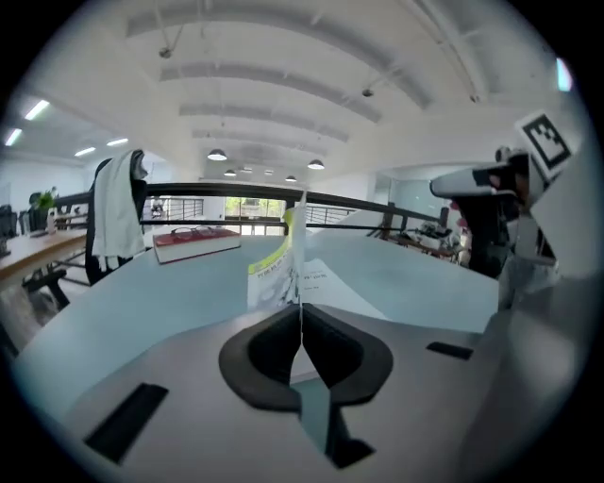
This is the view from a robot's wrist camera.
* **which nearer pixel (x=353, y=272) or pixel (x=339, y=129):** pixel (x=353, y=272)
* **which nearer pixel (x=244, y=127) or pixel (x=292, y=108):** pixel (x=292, y=108)
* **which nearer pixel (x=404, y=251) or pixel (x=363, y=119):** pixel (x=404, y=251)
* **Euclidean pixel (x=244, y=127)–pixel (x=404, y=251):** 5.7 m
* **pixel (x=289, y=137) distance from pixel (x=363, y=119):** 2.8 m
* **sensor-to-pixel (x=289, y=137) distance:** 4.8 m
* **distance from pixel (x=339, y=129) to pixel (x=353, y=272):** 5.6 m
